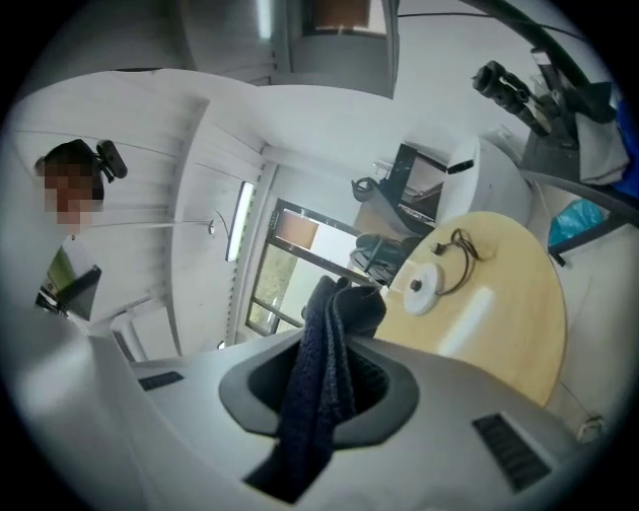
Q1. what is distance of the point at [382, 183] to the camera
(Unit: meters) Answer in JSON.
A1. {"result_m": 1.127}

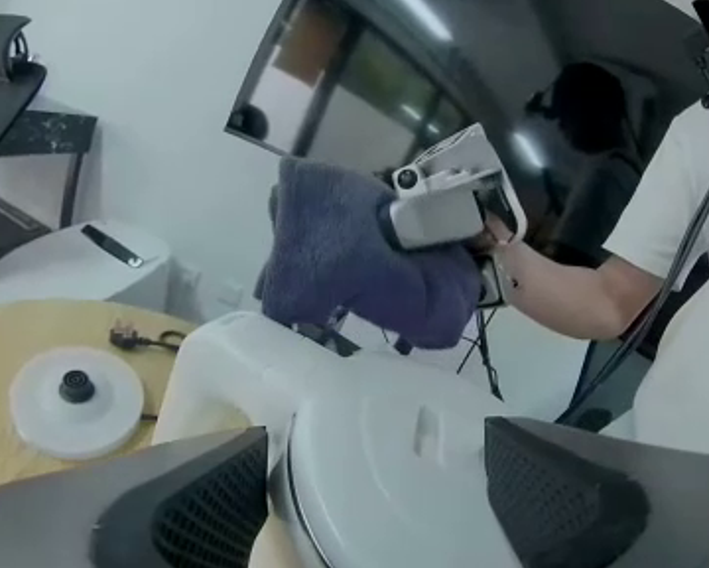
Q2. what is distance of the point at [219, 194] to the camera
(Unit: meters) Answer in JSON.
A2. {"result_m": 0.969}

